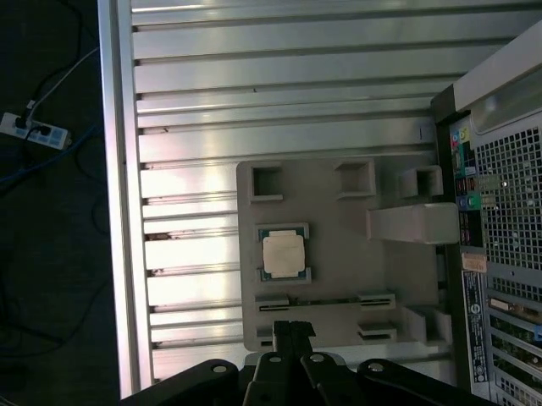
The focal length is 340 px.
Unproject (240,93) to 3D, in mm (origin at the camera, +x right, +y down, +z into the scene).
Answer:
(-32, -130, 380)

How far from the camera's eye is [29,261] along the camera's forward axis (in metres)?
1.161

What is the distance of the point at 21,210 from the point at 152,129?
107.9 centimetres

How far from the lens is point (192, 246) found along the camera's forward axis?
14.59 inches

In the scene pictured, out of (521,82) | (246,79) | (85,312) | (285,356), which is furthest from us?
(85,312)

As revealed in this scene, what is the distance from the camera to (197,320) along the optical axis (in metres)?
0.368

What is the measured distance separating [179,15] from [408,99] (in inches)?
11.04

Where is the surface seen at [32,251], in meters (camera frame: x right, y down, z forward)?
(-0.830, 0.153, 1.162)

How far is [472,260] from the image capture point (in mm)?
340

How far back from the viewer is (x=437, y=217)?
232 millimetres

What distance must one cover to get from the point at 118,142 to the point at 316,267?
0.848ft

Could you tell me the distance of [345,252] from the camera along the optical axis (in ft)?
1.207

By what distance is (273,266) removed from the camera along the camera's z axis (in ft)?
1.151

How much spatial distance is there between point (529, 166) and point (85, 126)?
4.223ft

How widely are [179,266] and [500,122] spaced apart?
342 millimetres

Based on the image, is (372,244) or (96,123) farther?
(96,123)

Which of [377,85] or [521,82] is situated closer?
[521,82]

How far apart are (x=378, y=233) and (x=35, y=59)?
1401 mm

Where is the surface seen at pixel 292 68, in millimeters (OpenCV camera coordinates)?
(26, -160, 382)

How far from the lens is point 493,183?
304mm

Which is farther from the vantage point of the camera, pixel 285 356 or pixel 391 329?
pixel 391 329

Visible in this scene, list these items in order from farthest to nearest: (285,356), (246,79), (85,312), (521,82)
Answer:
(85,312), (246,79), (521,82), (285,356)

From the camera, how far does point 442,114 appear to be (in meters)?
0.351
